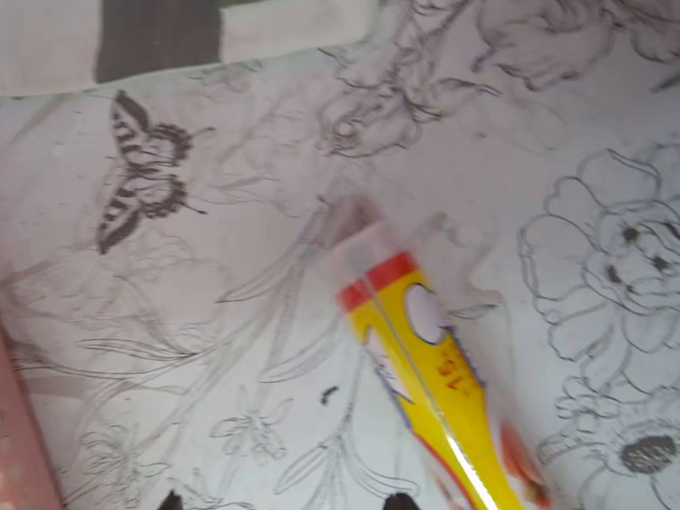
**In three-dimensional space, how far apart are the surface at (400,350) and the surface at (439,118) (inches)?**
About 4.7 in apart.

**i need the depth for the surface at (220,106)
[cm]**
That's 23.2 cm.

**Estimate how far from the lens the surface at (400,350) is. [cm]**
It's 17.0 cm away.

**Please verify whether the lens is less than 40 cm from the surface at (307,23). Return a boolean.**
True

